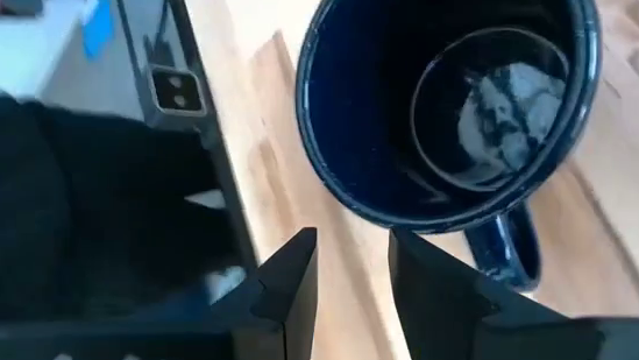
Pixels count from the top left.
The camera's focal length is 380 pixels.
Tell me how far into the scene the surface at (41, 227) sits, measured from the camera.
(A) 10.7 inches (B) 81.8 inches (C) 41.5 inches (D) 21.0 inches
(D)
How far does the camera sit from the surface at (611, 240)?
(A) 4.0 inches (B) 6.5 inches (C) 2.4 inches (D) 10.7 inches
(B)
How far apart are the surface at (518, 106) and the surface at (293, 317) in real space, point to point?
(A) 14.5 inches (B) 6.7 inches
(B)
Does the surface at (87, 78) sit beyond the 140 inches mark from the camera?
(A) Yes (B) No
(B)
distance from camera to the surface at (262, 274)?
(A) 5.1 inches (B) 1.6 inches (C) 0.9 inches (D) 2.9 inches
(D)
Which is at less depth: the surface at (6, 347) or the surface at (518, 106)?
(A) the surface at (6, 347) (B) the surface at (518, 106)
(A)
